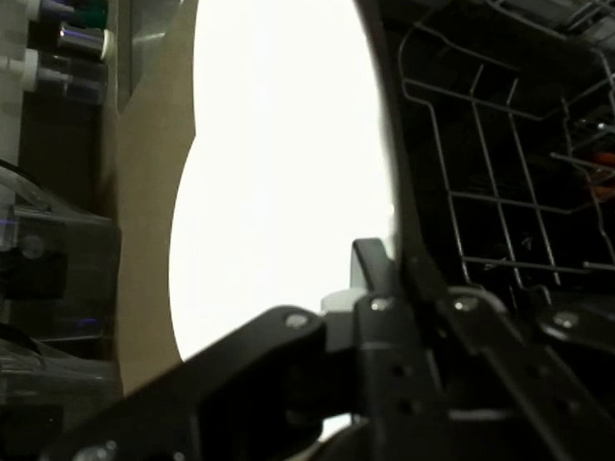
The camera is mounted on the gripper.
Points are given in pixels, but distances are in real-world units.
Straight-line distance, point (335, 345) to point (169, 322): 45.8 centimetres.
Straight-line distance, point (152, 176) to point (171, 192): 6.5 centimetres.
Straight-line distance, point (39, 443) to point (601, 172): 61.5 centimetres.
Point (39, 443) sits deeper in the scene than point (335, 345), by 50.7 centimetres.
